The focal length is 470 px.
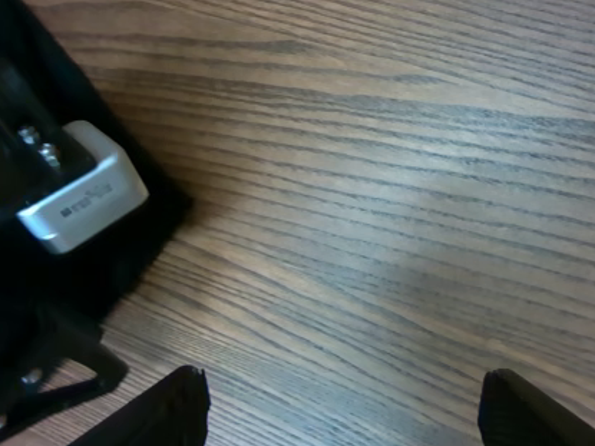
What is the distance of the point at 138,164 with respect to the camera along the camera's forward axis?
0.289 meters

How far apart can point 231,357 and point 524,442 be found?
22.1 centimetres

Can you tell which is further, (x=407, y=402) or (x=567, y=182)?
(x=407, y=402)

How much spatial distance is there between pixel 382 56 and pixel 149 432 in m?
0.219

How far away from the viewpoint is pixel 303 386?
0.861ft

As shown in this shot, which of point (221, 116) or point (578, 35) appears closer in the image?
point (578, 35)

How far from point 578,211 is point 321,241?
132 millimetres

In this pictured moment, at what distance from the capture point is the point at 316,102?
254mm

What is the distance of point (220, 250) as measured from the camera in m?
0.275

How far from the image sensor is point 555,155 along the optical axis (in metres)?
0.218

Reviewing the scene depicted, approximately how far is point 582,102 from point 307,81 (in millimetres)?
141

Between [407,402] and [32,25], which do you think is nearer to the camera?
[407,402]

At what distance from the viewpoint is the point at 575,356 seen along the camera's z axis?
21.9cm

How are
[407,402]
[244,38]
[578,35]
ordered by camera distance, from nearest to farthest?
[578,35] < [407,402] < [244,38]

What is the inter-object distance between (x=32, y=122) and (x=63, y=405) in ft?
0.407

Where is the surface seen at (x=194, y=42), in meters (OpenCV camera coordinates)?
(-0.059, -0.104, 0.274)

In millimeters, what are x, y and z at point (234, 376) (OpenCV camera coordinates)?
(-36, 89, 275)

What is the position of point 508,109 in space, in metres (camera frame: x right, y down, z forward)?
(0.106, -0.057, 0.224)

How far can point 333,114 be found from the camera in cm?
25.1

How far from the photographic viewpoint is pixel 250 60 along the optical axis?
0.265 metres

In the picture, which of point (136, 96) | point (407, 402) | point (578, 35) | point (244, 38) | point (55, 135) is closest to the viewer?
point (55, 135)

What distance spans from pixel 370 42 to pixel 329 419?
0.680ft

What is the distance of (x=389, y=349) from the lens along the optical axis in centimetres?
24.7
